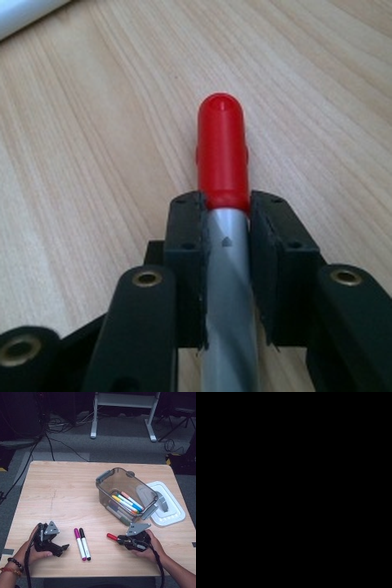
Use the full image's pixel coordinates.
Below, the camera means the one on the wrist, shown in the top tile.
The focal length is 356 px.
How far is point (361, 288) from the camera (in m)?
0.064
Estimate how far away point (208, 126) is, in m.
0.105
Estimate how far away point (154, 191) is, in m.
0.123
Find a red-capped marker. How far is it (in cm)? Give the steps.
Pixel: (223, 150)
Edge pixels: (196, 155), (246, 152)
Size in the image = √((246 - 196)² + (155 - 152)²) = 50 px
Physical size ≈ 1.5 cm
Depth = focal length · physical size / size in the image = 356 · 1.5 / 50 = 10.7 cm
